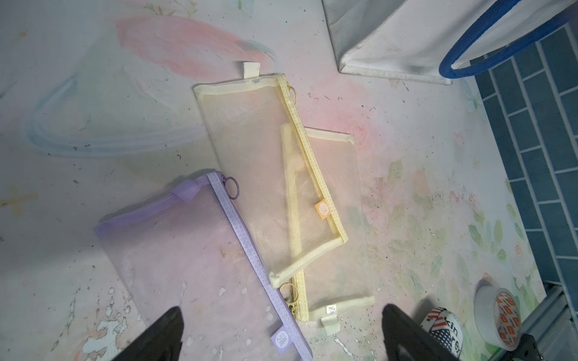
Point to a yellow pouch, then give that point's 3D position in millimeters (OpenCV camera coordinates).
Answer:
(259,157), at (-29, -41, 249)

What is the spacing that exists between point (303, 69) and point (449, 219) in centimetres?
36.1

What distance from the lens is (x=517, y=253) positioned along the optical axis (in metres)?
0.448

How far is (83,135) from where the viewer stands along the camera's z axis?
0.615ft

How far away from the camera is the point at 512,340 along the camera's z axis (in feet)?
1.173

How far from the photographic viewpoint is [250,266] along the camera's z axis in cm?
22.5

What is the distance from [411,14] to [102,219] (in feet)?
1.319

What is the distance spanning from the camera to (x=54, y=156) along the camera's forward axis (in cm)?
17.7

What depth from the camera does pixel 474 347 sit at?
0.342 meters

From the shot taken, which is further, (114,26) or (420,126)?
(420,126)

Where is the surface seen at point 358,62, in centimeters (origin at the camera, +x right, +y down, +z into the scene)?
(12.0, -19.5, 32.2)

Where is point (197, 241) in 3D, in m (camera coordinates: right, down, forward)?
(-0.088, 0.046, 0.210)

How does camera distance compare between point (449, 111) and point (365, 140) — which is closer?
point (365, 140)

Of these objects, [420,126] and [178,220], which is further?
[420,126]

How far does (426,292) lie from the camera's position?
0.321 m

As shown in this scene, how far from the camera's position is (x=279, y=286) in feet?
0.755

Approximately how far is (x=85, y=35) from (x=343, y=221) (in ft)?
1.133

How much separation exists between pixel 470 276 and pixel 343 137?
1.127 feet
